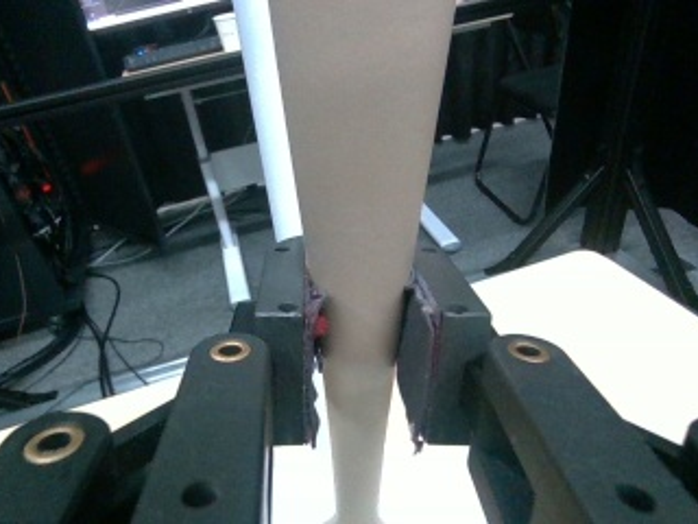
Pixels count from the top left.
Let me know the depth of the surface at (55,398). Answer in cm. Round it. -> About 122 cm.
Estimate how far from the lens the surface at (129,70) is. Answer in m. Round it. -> I'd say 1.16 m.
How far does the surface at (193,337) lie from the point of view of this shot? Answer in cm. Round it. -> Roughly 137 cm from the viewpoint.
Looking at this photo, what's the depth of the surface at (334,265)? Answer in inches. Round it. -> The camera is 3 in from the surface at (334,265).
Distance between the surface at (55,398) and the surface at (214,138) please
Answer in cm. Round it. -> ~94 cm
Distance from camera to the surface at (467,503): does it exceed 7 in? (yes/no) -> yes
